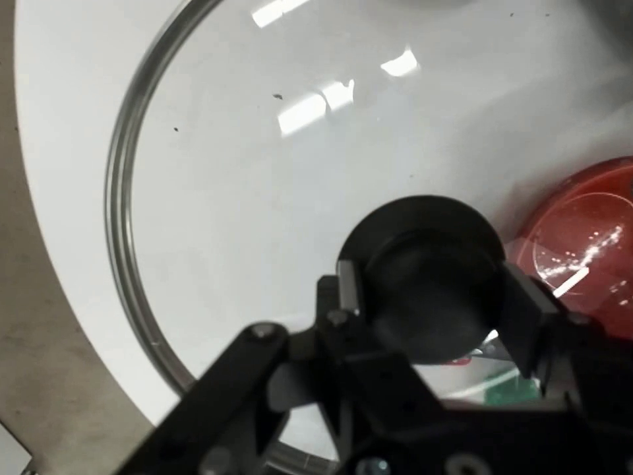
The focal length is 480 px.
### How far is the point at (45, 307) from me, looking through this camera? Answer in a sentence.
The range from the camera to the point at (45, 307) is 125.8 cm.

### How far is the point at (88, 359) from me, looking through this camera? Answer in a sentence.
The range from the camera to the point at (88, 359) is 131.8 cm.

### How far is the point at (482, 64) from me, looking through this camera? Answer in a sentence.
The range from the camera to the point at (482, 64) is 34.7 cm.

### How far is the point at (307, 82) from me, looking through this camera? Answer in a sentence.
The range from the camera to the point at (307, 82) is 35.8 cm.

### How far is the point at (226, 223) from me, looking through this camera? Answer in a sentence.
The range from the camera to the point at (226, 223) is 40.4 cm.

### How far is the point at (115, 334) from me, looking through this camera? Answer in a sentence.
The range from the camera to the point at (115, 334) is 45.0 cm.

